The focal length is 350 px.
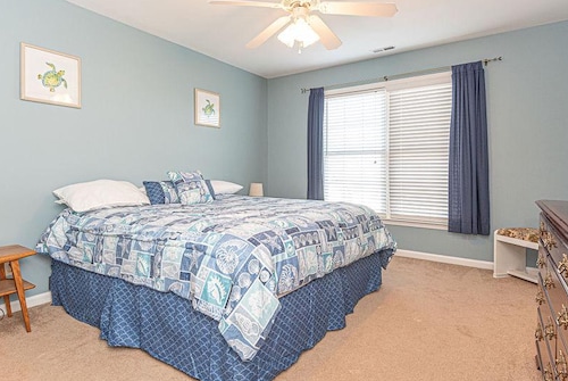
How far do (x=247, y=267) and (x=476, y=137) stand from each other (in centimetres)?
341

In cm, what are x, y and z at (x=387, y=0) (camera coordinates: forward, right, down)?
(303, 92, -168)

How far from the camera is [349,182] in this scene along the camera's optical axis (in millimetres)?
5036

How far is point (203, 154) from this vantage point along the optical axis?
4454 millimetres

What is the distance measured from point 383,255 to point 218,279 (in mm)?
2107

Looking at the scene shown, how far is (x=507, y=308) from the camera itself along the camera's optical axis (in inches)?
117

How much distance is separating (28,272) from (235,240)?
2.17 meters

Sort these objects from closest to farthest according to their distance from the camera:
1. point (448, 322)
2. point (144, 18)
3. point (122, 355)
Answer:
point (122, 355) → point (448, 322) → point (144, 18)

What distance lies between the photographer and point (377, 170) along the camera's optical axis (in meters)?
4.78

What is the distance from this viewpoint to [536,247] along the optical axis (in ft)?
11.0

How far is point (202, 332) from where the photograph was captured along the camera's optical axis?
188cm

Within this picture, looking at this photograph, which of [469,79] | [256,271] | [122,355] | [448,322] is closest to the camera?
[256,271]

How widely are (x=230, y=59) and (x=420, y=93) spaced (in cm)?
253

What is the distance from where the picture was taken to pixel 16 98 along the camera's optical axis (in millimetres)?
2686

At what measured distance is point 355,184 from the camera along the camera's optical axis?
4.99 metres

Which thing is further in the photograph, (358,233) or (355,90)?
(355,90)

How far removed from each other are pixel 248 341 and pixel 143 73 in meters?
3.13

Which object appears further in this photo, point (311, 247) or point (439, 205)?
point (439, 205)

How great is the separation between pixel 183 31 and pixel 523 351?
156 inches

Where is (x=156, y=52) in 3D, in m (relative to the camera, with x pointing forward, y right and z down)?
(3.77, -1.45, -1.55)

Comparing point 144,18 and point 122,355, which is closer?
point 122,355

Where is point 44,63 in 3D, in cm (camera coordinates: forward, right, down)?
(284, -206, -110)

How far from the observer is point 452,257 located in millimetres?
4323
